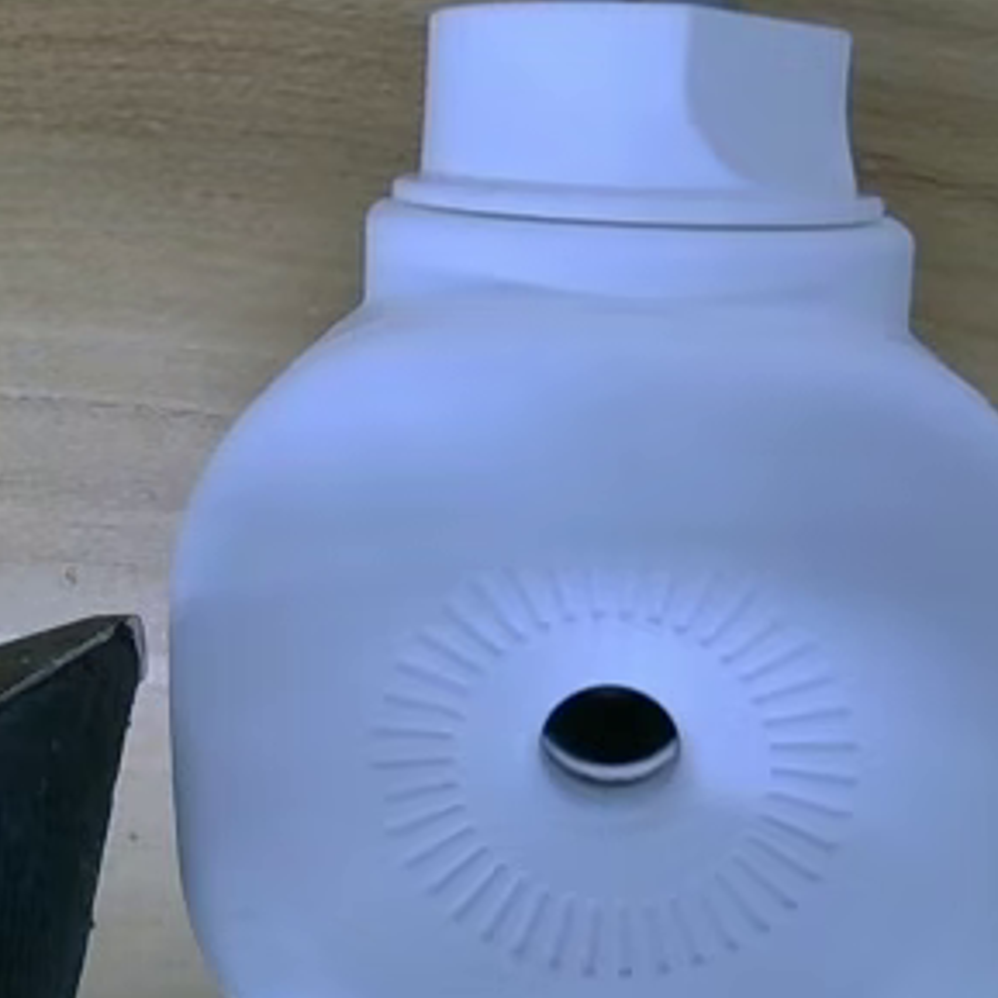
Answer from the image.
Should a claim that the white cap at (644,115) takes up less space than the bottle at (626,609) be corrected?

no

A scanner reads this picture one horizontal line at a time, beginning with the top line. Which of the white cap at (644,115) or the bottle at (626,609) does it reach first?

the white cap

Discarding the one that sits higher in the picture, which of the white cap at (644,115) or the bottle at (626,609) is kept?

the bottle

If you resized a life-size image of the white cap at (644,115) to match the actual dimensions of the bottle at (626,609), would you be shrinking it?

no

